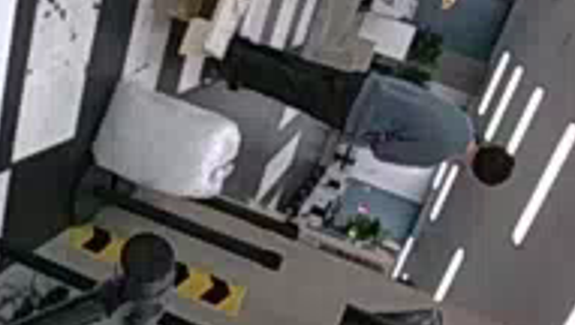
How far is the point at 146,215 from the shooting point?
8.682 ft

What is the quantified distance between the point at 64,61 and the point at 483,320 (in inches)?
86.22

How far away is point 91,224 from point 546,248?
168.32 inches

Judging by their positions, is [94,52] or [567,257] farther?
[567,257]

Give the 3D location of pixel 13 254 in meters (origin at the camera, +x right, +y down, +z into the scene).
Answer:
(-0.852, 0.284, 1.932)

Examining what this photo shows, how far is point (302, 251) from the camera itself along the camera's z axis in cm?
314.3

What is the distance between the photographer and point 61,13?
204.6cm

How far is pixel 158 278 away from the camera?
0.825 feet

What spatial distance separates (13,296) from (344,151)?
9.933m

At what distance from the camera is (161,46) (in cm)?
300.0

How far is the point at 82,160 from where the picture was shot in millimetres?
2587

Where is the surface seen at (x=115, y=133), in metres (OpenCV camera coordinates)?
(-0.702, -0.116, 2.611)

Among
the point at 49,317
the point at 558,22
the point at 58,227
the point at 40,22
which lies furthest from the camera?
the point at 558,22

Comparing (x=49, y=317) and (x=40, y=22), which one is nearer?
(x=49, y=317)

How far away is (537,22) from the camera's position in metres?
11.043

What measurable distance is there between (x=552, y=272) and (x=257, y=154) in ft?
9.156

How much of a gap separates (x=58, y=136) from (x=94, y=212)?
518 mm

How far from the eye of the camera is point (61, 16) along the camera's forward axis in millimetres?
2050

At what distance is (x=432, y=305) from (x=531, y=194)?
4.340 meters

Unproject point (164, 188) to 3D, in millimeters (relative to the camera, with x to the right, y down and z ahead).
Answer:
(-496, 103, 2566)

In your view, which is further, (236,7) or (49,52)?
(236,7)

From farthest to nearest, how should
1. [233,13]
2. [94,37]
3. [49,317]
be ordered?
[233,13] → [94,37] → [49,317]

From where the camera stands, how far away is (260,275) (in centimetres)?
289.3
